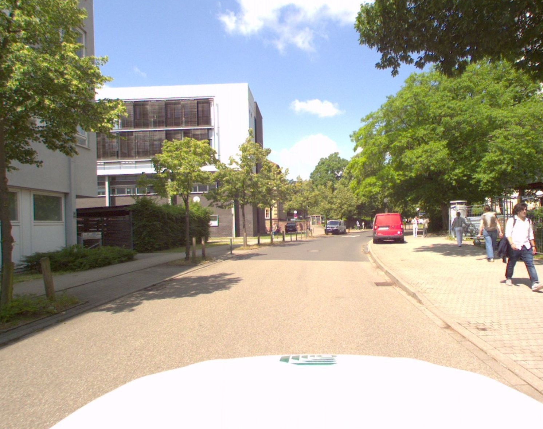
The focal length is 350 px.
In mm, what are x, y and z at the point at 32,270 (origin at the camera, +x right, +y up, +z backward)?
(-8114, -1917, -12960)

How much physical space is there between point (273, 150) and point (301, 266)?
1277cm

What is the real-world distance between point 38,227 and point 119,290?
7.74 metres

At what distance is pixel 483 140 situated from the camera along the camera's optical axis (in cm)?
2721

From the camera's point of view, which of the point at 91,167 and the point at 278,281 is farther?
the point at 91,167

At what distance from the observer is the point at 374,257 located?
13.0 m

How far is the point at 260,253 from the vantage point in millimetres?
17972

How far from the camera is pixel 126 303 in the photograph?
754 cm

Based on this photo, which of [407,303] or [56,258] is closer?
[407,303]

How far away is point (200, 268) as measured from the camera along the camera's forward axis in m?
13.4

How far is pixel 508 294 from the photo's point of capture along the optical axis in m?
6.13

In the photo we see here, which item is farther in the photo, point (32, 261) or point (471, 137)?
point (471, 137)

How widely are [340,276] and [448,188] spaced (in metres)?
23.3

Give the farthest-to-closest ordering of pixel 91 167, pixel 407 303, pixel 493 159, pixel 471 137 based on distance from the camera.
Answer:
pixel 471 137, pixel 493 159, pixel 91 167, pixel 407 303

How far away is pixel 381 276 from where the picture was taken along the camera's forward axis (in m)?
9.41

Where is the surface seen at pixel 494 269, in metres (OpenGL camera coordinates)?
(5.75, -1.40, -8.56)

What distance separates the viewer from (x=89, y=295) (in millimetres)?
8662

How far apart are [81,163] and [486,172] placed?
28.7m

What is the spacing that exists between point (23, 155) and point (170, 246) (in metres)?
15.3

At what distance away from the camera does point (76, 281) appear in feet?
35.2

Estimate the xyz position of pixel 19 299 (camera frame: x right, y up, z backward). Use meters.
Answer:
(-4.38, -1.49, -6.64)

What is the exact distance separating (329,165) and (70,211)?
66331 millimetres

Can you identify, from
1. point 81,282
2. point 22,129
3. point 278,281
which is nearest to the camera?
point 22,129
